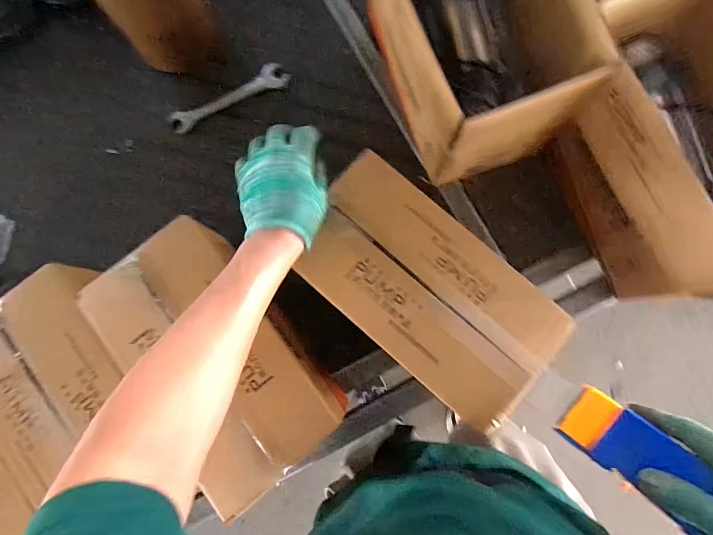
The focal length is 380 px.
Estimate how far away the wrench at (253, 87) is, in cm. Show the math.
Opposite edges: (170, 125), (285, 72)
True size across the view ~ 22.2 cm
Apparent size = sqrt((285 - 170)**2 + (125 - 72)**2) = 127 px
Depth = focal length * true size / apparent size = 380 * 22.2 / 127 = 66.4 cm
